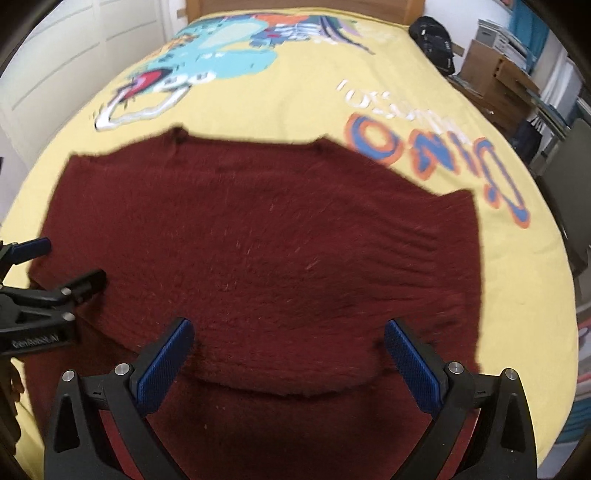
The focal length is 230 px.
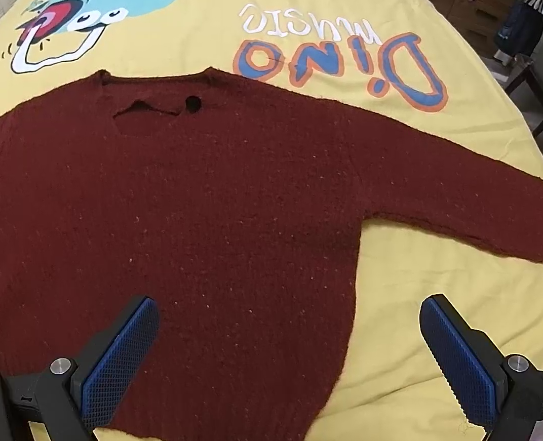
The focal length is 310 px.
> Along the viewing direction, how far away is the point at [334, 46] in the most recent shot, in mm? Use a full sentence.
The point at [334, 46] in the most recent shot has a depth from the camera of 473 millimetres.
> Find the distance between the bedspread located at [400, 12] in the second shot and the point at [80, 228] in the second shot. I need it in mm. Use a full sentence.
In the real scene, the bedspread located at [400, 12] in the second shot and the point at [80, 228] in the second shot are separated by 787 millimetres, point to point.
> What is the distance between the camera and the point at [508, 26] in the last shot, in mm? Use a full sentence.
From where the picture was taken, the point at [508, 26] in the last shot is about 1063 millimetres away.
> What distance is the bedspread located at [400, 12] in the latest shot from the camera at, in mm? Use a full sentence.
The range from the camera to the bedspread located at [400, 12] in the latest shot is 591 millimetres.
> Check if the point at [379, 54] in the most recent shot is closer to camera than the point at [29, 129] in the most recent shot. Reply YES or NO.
NO.
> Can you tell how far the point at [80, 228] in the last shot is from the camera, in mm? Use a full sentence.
The point at [80, 228] in the last shot has a depth from the camera of 305 millimetres.
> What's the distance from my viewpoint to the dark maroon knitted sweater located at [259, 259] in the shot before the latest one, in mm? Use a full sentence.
The picture puts the dark maroon knitted sweater located at [259, 259] in the shot before the latest one at a depth of 163 millimetres.
